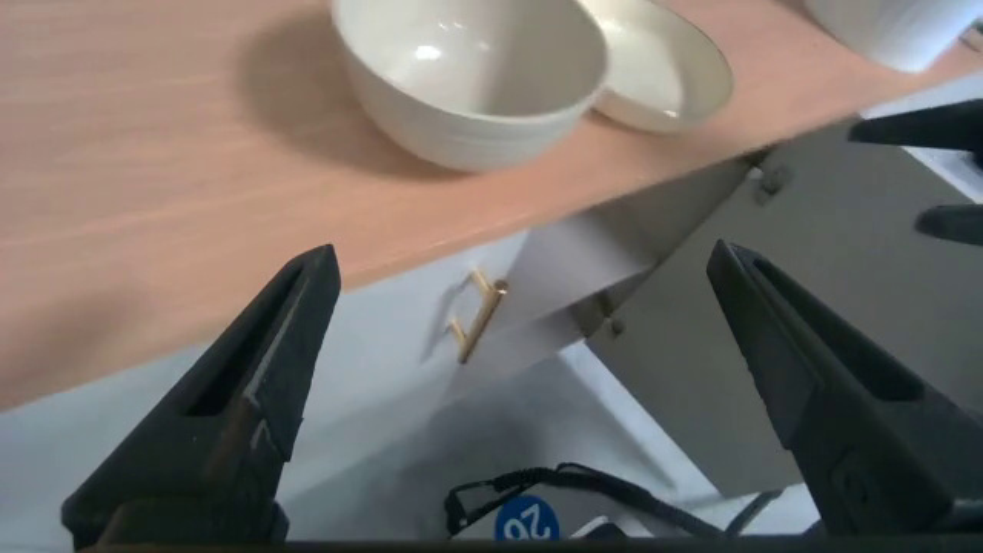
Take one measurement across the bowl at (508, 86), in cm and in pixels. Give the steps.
Actual size ≈ 12.5 cm
Opposite edges: (354, 86), (602, 86)
Apparent size = 602 − 354 = 248 px
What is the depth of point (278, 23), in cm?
29.1
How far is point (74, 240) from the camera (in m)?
0.197
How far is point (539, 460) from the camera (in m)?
0.961
